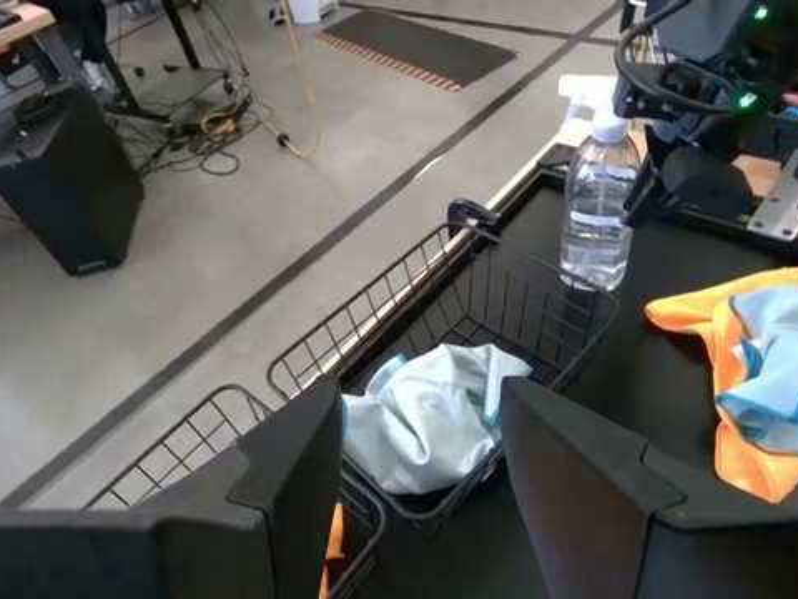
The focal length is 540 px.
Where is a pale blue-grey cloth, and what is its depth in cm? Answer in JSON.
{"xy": [423, 418], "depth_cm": 51.9}
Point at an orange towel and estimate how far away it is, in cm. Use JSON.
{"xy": [765, 473], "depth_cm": 46.1}
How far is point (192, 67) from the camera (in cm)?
335.0
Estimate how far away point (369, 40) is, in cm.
347.8
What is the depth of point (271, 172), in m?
2.62
